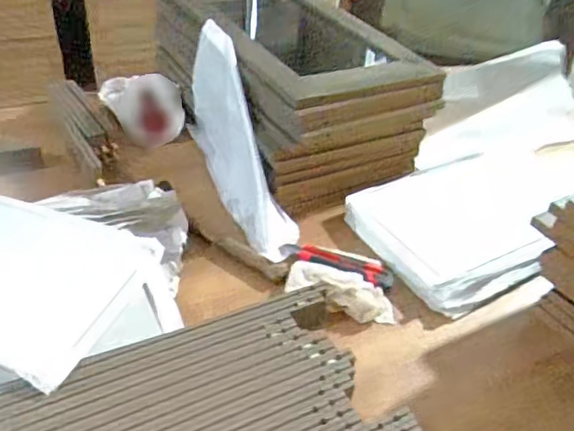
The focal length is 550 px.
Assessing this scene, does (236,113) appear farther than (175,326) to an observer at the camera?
Yes

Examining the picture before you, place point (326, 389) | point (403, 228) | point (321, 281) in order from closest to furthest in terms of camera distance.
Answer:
point (326, 389) → point (321, 281) → point (403, 228)

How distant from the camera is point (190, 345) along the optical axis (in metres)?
0.623

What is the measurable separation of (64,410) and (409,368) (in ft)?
1.334

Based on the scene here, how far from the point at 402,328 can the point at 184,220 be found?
1.128ft

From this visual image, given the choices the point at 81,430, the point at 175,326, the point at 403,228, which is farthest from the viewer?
the point at 403,228

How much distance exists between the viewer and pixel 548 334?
0.729 metres

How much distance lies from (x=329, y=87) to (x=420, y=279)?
0.996 feet

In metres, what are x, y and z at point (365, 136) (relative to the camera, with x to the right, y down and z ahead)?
(0.125, -0.125, 0.872)

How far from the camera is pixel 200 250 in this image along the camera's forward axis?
2.593ft

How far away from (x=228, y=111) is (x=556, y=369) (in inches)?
24.70

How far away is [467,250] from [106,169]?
1.966 feet

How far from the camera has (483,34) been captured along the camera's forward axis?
148.1 centimetres

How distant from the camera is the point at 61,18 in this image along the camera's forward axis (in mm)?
2027

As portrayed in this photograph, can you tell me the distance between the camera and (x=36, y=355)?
22.98 inches

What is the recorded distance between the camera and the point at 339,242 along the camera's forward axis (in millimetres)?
871

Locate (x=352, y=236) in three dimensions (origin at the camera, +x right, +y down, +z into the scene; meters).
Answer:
(0.103, 0.033, 0.871)

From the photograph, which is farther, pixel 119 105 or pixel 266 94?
pixel 119 105

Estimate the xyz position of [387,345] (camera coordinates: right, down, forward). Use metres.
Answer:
(0.131, 0.170, 0.719)

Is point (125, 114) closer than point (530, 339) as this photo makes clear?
No

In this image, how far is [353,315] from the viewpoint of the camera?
72.5 cm

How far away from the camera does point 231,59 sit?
0.913m

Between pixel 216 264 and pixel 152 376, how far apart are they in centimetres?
22.8
